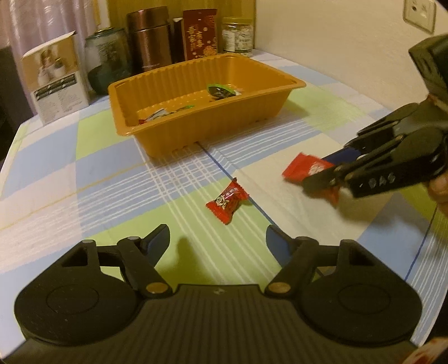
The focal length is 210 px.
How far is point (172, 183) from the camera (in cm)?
23.2
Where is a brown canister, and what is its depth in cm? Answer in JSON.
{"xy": [150, 42], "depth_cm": 41.6}
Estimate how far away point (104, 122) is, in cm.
33.7
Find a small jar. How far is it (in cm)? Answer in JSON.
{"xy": [238, 35], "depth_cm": 52.5}
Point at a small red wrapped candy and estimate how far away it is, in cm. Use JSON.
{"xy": [227, 201], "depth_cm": 19.8}
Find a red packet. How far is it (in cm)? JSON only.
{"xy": [200, 34], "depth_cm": 47.3}
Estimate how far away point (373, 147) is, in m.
0.17
